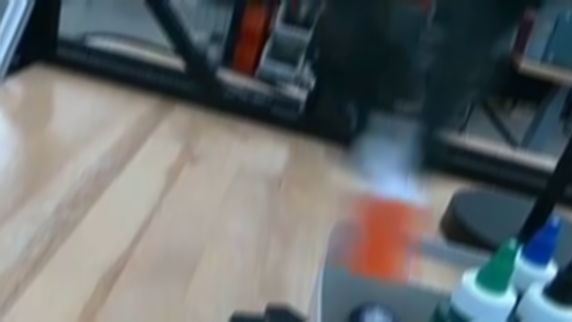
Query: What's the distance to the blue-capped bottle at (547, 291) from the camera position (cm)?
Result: 30.1 cm
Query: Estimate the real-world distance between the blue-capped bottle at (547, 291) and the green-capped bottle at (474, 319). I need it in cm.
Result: 3.9 cm
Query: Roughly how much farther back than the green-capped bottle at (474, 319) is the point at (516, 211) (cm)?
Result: 30.9 cm
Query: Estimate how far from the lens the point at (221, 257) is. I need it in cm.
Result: 43.1 cm
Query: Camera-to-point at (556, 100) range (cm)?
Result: 251.0 cm
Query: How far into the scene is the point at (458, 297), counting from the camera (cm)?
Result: 29.9 cm
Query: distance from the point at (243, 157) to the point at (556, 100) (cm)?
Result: 220.3 cm
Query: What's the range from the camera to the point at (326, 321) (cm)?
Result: 36.5 cm
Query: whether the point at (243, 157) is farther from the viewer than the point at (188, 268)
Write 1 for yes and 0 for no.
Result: 1
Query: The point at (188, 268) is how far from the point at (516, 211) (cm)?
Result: 34.9 cm
